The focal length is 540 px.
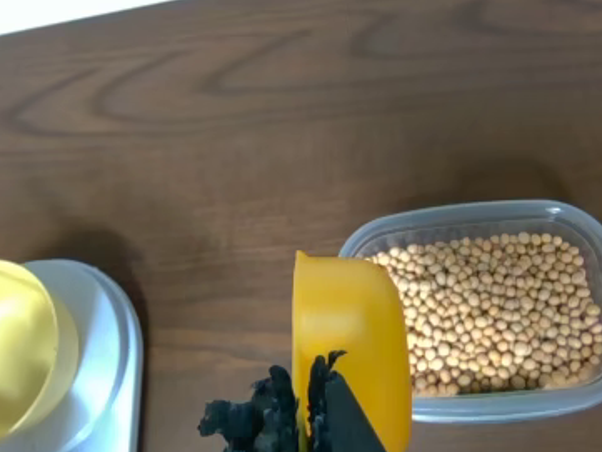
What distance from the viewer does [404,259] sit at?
0.339 m

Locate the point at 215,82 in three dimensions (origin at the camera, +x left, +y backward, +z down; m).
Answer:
(0.075, -0.474, -0.126)

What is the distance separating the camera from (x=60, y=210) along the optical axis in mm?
455

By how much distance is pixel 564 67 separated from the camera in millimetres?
428

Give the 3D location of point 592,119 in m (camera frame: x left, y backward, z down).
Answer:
(-0.218, -0.409, -0.080)

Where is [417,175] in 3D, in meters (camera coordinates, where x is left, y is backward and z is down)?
(-0.088, -0.414, -0.038)

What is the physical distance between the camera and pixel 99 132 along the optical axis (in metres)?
0.477

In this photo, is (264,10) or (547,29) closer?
(547,29)

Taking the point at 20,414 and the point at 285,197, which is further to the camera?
the point at 285,197

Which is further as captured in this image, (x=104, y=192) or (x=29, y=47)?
(x=29, y=47)

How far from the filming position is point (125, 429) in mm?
360

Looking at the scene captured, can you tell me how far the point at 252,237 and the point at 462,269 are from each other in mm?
162

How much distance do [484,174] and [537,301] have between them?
0.399 ft

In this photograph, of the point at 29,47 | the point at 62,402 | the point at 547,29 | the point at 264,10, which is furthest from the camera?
the point at 29,47

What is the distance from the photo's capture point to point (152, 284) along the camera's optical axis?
0.417 metres

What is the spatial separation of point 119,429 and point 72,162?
0.773ft

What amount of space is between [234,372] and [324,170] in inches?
6.60

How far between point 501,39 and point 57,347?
404mm

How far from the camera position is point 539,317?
0.313 meters

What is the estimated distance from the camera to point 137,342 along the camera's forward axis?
382mm

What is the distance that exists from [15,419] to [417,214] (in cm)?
29.5

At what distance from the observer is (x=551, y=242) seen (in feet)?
1.072

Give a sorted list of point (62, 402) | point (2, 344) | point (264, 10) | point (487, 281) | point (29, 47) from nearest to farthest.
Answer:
1. point (487, 281)
2. point (62, 402)
3. point (2, 344)
4. point (264, 10)
5. point (29, 47)
